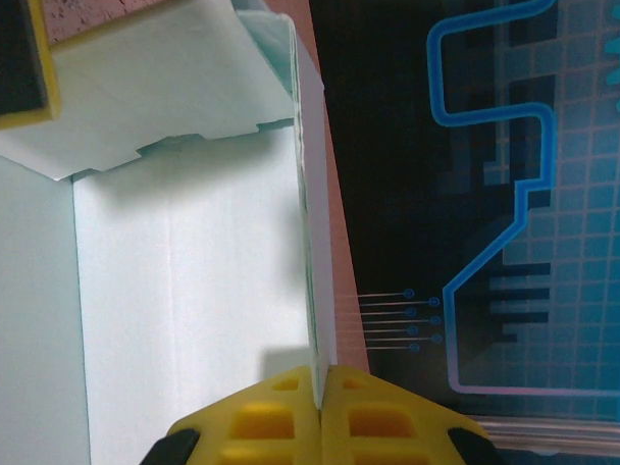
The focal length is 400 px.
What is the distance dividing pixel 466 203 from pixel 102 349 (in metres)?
0.522

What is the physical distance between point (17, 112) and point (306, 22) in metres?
0.489

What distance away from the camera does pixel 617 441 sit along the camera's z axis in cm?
64.5

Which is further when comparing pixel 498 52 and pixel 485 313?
pixel 485 313

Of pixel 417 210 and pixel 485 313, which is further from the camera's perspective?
pixel 485 313

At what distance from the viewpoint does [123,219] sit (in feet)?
0.540

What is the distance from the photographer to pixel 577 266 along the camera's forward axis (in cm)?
57.3

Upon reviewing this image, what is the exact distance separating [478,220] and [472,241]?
33mm

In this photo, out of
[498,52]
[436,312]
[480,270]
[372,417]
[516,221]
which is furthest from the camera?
[436,312]

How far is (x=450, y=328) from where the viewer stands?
664 millimetres

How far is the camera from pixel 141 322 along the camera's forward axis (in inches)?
6.55

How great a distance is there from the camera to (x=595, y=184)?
0.524m

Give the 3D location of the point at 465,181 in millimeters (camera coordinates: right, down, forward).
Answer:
(220, -73, 562)

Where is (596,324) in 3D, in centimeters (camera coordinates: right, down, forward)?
(44.0, 14.2, 60.2)

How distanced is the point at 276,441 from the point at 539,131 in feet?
1.875

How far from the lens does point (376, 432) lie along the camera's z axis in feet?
0.238

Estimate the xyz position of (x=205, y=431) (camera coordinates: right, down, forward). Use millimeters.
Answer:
(-17, 32, 63)

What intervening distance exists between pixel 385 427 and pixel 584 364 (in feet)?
2.388

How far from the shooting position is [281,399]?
73 mm

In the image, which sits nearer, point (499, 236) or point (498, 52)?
point (498, 52)

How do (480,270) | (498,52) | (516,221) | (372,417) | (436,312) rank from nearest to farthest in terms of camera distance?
(372,417), (498,52), (516,221), (480,270), (436,312)

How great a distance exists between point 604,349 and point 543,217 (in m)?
0.250

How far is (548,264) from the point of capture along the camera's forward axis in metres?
0.582
